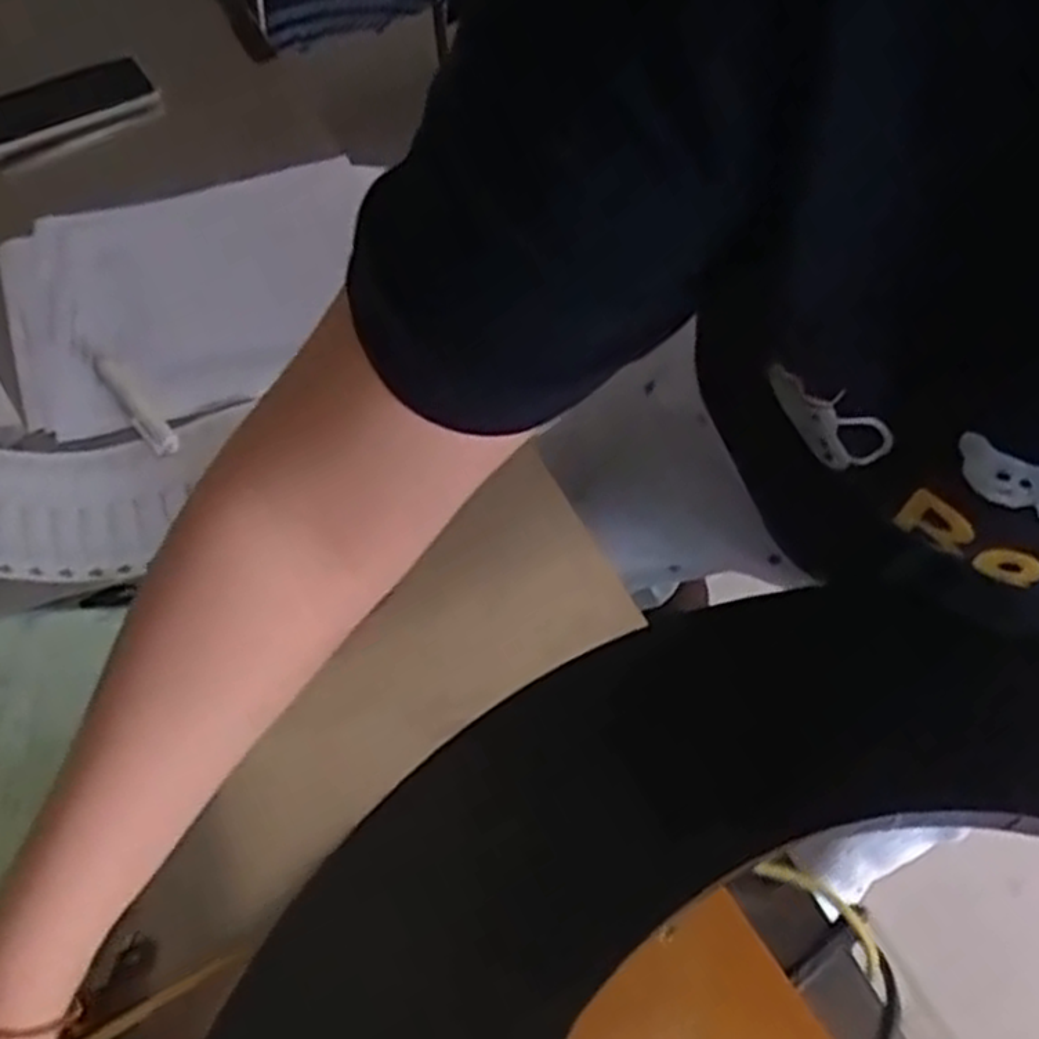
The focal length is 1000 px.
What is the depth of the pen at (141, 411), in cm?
71.7
